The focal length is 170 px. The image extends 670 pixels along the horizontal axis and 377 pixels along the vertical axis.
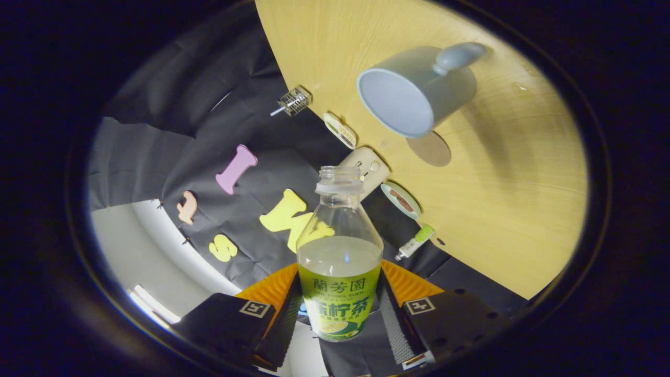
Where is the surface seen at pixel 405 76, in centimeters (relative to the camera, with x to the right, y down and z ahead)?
(4.3, -8.7, 7.7)

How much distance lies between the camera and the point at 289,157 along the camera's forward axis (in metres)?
0.781

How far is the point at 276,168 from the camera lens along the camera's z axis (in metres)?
0.792

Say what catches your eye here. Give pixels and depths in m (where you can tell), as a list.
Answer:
- creased black cloth wall (210,131): 0.719 m
- clear plastic bottle (339,251)
- pale yellow wood-grain worktop (503,210)
- smooth pale-blue cup (414,91)
- bright light strip (152,303)

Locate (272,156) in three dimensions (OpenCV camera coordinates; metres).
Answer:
(-0.333, -0.205, 0.777)

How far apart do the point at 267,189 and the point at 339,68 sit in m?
0.731

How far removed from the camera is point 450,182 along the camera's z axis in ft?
0.976

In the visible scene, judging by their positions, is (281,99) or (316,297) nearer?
(316,297)

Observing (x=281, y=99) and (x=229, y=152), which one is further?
(x=229, y=152)

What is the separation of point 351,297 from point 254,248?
1.011 meters

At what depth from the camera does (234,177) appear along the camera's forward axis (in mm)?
806

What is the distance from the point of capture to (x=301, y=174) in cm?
80.1

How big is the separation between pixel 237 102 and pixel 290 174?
1.983 ft

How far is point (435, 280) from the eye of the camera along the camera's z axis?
78.5 cm

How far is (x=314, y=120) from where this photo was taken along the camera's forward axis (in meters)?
0.738

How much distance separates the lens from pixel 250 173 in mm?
797

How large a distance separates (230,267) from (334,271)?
127.1 cm

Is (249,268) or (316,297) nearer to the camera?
(316,297)
